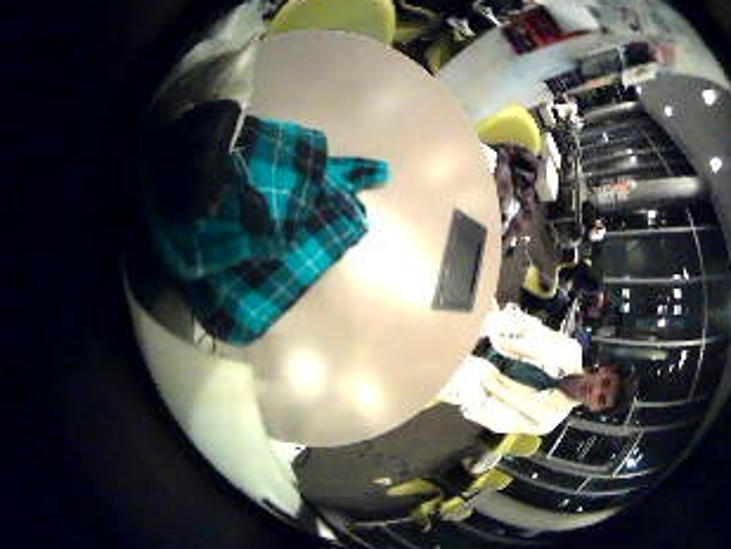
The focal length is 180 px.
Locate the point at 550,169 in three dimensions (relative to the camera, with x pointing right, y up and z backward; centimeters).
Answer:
(243.3, 141.0, -122.5)

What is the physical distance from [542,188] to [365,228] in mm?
2710

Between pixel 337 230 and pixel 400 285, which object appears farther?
pixel 400 285

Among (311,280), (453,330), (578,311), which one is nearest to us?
(311,280)

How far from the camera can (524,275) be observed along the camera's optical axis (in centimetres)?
157.5

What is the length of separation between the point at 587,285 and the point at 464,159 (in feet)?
7.178

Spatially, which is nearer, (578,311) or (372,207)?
(372,207)

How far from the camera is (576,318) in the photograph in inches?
37.02

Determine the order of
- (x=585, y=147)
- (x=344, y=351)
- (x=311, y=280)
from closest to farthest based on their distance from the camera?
(x=311, y=280)
(x=344, y=351)
(x=585, y=147)

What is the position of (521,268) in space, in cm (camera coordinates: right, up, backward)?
(178.2, -1.5, -154.5)

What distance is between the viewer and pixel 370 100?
250 mm

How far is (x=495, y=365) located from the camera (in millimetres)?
586

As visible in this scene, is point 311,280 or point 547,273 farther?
point 547,273

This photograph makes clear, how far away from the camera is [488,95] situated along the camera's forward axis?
1.688 feet

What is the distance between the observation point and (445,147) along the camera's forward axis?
0.312 m

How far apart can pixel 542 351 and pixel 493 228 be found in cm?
57.9

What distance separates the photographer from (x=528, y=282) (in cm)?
154.0

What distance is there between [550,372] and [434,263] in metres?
0.677

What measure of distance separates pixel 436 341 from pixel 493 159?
68.3 centimetres

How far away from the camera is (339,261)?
289 mm

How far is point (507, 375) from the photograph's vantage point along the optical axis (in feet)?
1.735

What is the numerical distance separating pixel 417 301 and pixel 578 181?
11.224 ft

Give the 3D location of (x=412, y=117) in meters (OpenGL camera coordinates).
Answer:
(0.070, 0.330, -0.278)
